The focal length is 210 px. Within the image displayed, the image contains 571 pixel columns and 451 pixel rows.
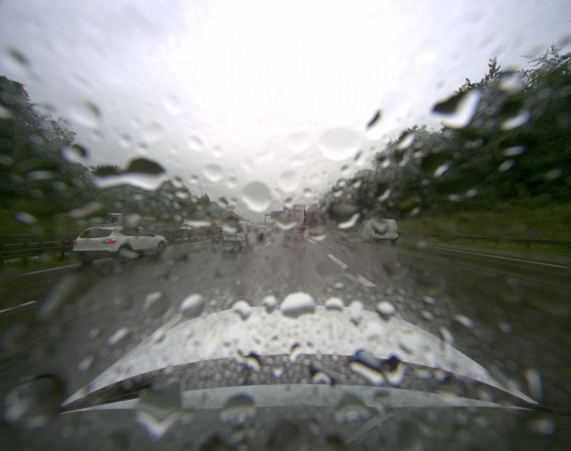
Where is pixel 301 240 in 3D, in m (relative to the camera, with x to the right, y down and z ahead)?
(1.40, 1.85, 25.09)

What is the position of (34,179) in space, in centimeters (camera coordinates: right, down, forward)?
(-4167, -724, 3488)

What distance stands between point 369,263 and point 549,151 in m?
21.3

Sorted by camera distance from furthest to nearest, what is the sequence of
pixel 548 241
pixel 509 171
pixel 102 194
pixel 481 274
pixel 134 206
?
pixel 134 206 > pixel 102 194 > pixel 509 171 > pixel 548 241 > pixel 481 274

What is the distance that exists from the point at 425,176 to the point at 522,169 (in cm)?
1136

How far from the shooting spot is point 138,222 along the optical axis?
30697mm

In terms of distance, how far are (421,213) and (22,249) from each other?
45265 millimetres

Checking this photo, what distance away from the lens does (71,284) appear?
813 centimetres

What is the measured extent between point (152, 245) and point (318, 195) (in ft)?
58.0

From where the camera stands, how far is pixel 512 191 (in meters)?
20.5

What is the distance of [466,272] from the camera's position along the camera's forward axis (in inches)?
261

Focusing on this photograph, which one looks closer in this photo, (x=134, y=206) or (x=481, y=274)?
(x=481, y=274)

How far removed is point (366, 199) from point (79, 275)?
65.7 m

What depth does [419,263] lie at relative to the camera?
27.3ft

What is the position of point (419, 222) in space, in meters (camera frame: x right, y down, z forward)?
(17.23, -0.28, 28.20)

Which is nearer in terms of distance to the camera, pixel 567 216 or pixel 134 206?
pixel 567 216

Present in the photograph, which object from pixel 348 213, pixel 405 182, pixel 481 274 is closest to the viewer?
pixel 481 274

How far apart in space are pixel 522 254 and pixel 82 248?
2000 cm

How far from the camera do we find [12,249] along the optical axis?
30.2ft

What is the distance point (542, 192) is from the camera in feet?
62.7

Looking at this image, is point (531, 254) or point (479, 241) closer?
point (531, 254)

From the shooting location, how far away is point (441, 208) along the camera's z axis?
102 ft

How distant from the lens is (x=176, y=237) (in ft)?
63.4
